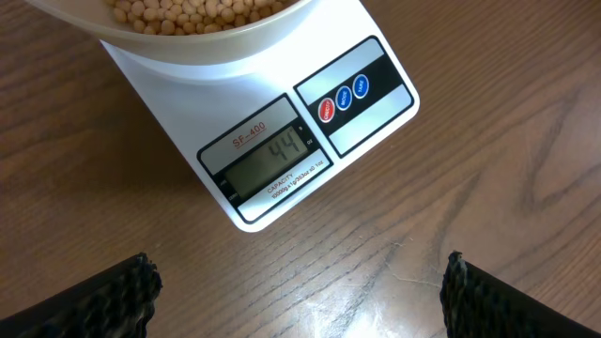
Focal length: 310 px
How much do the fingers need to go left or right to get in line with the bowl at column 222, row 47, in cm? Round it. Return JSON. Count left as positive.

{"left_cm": 3}

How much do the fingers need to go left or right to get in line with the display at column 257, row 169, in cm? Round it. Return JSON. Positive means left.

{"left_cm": 3}

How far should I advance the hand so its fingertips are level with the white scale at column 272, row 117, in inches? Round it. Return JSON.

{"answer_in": 5}

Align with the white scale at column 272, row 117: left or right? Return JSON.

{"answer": "left"}

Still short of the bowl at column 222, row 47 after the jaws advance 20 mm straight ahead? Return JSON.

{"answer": true}

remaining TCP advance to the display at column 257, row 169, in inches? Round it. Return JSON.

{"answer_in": 4}

